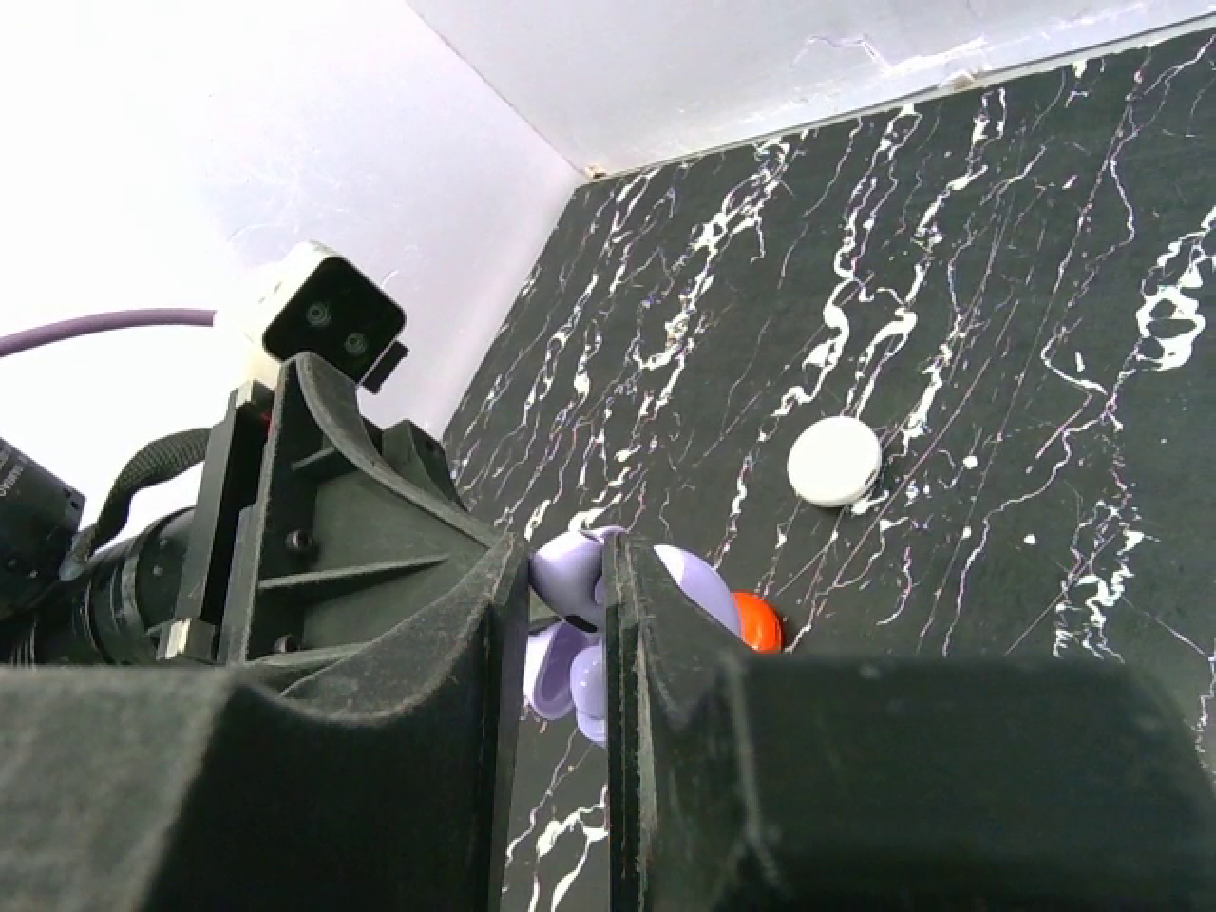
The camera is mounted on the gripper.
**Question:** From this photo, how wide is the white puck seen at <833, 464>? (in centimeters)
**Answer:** 4.8 cm.

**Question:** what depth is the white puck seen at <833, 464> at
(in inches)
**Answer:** 15.2 in.

